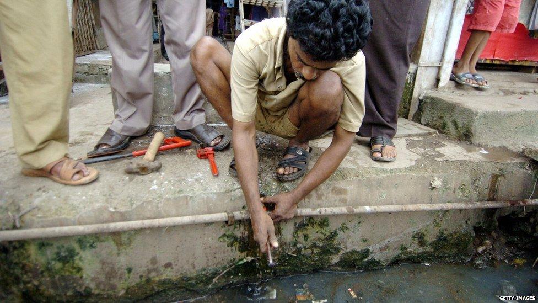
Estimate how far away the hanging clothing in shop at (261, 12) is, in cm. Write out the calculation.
Edges: (251, 14), (268, 14)
True size ≈ 28.7 cm
Apparent size = 268 − 251 = 17 px
Focal length ≈ 320 px
Depth = focal length × true size / apparent size = 320 × 28.7 / 17 = 540.2 cm
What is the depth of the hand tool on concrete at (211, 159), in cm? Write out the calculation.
Edges: (207, 147), (213, 176)
True size ≈ 17.4 cm
Apparent size = √((213 − 207)² + (176 − 147)²) = 30 px
Depth = focal length × true size / apparent size = 320 × 17.4 / 30 = 185.6 cm
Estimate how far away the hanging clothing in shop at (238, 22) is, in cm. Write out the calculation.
Edges: (238, 15), (237, 31)
True size ≈ 31.3 cm
Apparent size = √((238 − 237)² + (31 − 15)²) = 16 px
Depth = focal length × true size / apparent size = 320 × 31.3 / 16 = 626.0 cm
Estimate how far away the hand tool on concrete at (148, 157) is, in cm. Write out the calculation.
Edges: (163, 133), (127, 173)
True size ≈ 28.6 cm
Apparent size = √((163 − 127)² + (173 − 133)²) = 54 px
Depth = focal length × true size / apparent size = 320 × 28.6 / 54 = 169.5 cm
